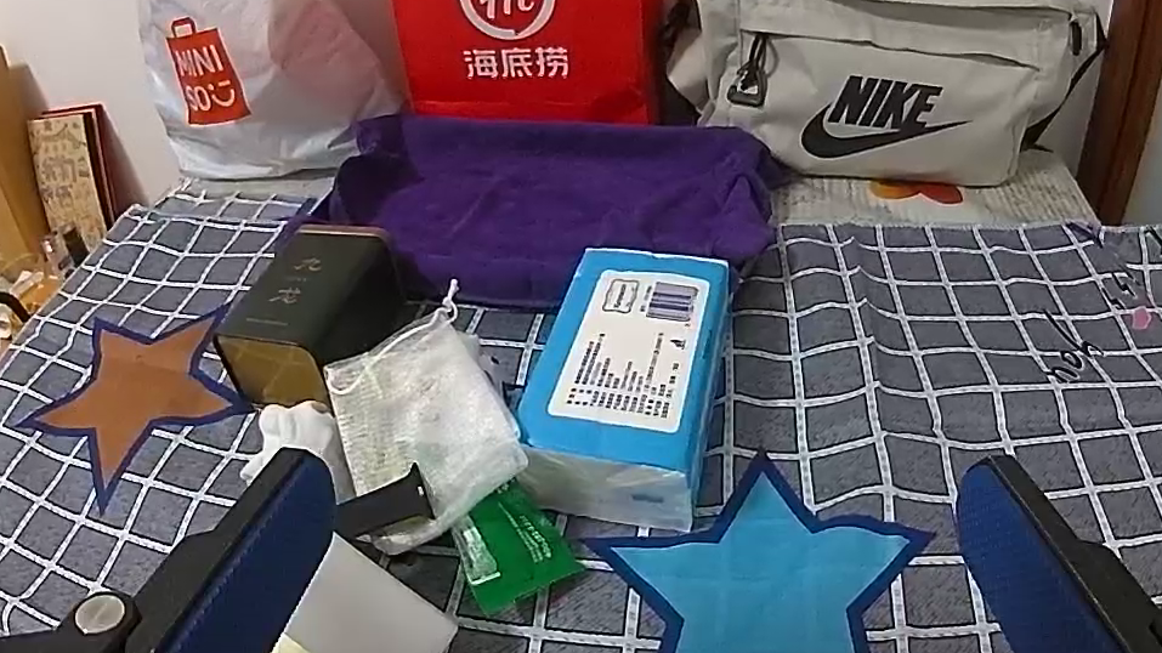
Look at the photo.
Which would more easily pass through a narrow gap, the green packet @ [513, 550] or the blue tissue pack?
the green packet
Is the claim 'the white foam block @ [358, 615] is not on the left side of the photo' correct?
no
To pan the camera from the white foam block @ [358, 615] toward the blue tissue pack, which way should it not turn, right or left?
left
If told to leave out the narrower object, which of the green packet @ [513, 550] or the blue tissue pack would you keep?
the blue tissue pack
